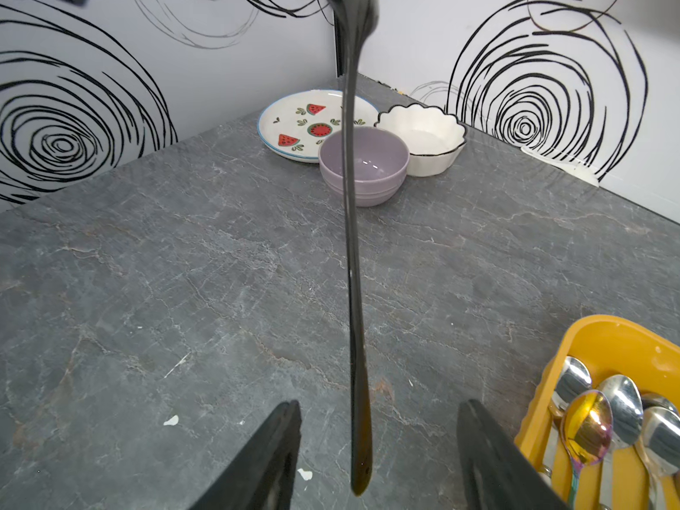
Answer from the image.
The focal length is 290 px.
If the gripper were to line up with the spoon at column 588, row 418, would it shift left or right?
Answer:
I'm going with right.
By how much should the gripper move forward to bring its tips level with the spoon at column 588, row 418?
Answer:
It's 8.8cm.
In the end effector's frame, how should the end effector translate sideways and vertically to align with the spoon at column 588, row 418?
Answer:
It's 16.3cm to the right and 12.6cm down.
